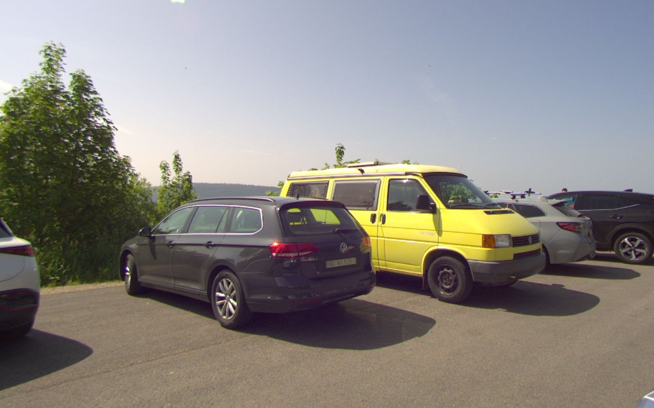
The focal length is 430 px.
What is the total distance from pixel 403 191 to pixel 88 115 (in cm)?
866

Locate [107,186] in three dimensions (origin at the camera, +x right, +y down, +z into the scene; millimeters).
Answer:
(-5556, -428, 10603)

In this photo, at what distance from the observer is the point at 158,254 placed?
5.90m

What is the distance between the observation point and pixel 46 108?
978cm

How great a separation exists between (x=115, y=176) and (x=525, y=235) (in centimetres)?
961

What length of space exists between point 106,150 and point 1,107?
235cm

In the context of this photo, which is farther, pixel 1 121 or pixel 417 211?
pixel 1 121

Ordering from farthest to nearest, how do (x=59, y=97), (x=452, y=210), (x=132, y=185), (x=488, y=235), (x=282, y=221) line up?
1. (x=132, y=185)
2. (x=59, y=97)
3. (x=452, y=210)
4. (x=488, y=235)
5. (x=282, y=221)

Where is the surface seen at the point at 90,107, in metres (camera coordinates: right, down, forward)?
(-6.07, -2.39, 10.68)

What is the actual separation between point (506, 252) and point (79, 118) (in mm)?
9645

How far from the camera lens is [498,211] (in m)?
6.31

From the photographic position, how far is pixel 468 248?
19.1 feet

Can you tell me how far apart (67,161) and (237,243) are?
6.70m

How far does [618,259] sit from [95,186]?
509 inches

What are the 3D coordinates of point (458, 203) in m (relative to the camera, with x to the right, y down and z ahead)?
(1.88, -0.01, 6.12)

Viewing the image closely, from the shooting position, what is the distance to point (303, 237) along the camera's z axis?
14.7ft

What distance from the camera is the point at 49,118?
32.2ft

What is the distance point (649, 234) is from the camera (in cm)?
941

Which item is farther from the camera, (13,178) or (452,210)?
(13,178)

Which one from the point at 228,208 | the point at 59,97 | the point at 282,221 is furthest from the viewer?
the point at 59,97

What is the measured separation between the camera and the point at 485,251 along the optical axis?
223 inches

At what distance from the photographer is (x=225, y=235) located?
4994 millimetres

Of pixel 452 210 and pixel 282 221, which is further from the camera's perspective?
pixel 452 210
